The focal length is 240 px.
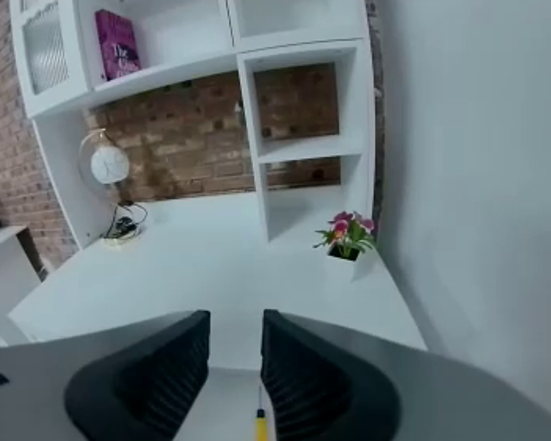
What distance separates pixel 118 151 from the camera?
687mm

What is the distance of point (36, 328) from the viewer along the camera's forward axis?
40.0cm

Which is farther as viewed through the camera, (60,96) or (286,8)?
(286,8)

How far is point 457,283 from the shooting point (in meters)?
0.50

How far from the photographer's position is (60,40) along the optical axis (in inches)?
15.32

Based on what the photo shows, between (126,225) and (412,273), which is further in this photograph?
(126,225)

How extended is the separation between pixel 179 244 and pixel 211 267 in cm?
19.1

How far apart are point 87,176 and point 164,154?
1.088 feet

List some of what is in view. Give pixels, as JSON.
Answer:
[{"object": "drawer floor", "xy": [207, 429]}, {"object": "screwdriver", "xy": [259, 437]}]

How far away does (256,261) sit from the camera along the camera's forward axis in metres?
0.63

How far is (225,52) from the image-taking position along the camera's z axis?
0.45 metres

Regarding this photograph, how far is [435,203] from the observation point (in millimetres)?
573

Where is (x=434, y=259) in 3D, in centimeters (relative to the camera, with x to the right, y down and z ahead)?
(43.4, 11.2, 60.1)

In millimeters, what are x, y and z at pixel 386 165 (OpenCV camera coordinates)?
(425, -200, 854)

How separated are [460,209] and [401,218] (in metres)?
0.31

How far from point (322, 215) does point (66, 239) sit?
4.694 ft

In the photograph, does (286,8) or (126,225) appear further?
(126,225)

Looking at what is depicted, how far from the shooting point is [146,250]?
28.34 inches
